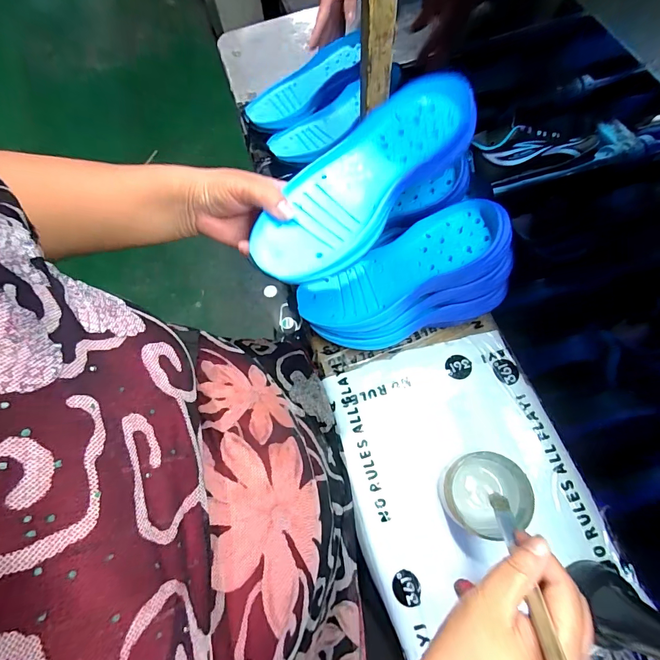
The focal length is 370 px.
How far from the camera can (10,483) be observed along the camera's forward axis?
14.6cm

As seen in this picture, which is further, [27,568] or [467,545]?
[467,545]

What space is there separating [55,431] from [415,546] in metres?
0.375

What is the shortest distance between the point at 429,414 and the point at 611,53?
886 mm

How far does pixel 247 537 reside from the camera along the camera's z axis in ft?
0.856

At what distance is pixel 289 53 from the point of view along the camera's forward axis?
75.1cm

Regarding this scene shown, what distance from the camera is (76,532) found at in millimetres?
156

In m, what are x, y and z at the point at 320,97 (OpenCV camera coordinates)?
(-0.016, -0.381, 0.608)

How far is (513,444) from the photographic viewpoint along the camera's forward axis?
434 millimetres

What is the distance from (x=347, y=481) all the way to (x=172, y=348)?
11.39 inches

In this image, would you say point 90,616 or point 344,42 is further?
point 344,42

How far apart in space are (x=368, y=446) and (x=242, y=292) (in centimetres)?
98.2

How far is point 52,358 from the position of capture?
0.558 feet

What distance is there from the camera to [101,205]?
34.7cm

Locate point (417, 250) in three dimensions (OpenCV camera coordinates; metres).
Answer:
(0.098, -0.088, 0.412)

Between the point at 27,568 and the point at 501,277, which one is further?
the point at 501,277

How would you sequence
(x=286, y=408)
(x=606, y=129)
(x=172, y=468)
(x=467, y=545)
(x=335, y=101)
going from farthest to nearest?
(x=606, y=129)
(x=335, y=101)
(x=467, y=545)
(x=286, y=408)
(x=172, y=468)

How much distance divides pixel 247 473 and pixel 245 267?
3.781ft

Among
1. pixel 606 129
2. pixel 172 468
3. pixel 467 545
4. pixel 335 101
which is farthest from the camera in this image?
pixel 606 129

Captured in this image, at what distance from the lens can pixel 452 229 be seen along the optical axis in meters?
0.398

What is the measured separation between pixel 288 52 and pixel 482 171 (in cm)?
46.8

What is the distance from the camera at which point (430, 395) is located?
464 mm

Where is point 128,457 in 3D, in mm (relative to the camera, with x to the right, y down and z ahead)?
(-101, 64, 186)
